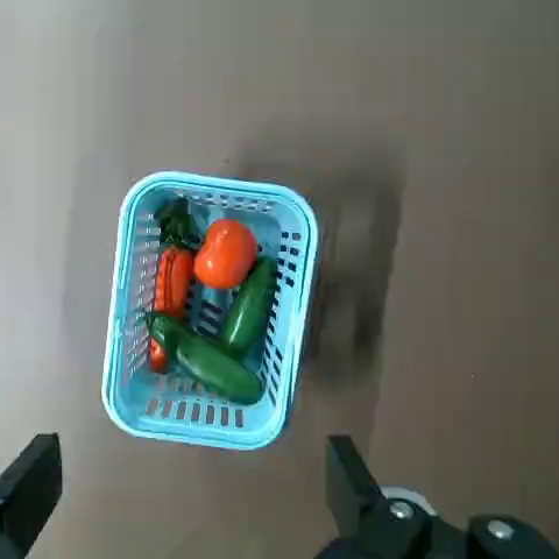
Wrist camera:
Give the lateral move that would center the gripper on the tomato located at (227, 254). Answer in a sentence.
Laterally, the tomato located at (227, 254) lies away from the gripper tips by 1.4 cm right.
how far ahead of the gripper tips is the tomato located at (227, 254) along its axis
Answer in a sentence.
Projected onto the approach axis, the distance from the fingertips to the tomato located at (227, 254) comes to 37.8 cm.
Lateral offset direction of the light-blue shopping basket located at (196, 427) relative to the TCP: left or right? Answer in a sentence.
The side of the gripper that the light-blue shopping basket located at (196, 427) is on is the left.
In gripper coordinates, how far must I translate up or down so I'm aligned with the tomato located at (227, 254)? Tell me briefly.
The gripper should go 4.3 cm up.
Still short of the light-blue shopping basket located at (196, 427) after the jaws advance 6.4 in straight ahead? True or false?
True.
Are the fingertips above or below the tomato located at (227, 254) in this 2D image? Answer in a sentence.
The fingertips appear below the tomato located at (227, 254) in the 2D image.
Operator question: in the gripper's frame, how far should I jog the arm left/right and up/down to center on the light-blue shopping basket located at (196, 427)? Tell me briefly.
You'd move 2.0 cm left and 13.7 cm down.
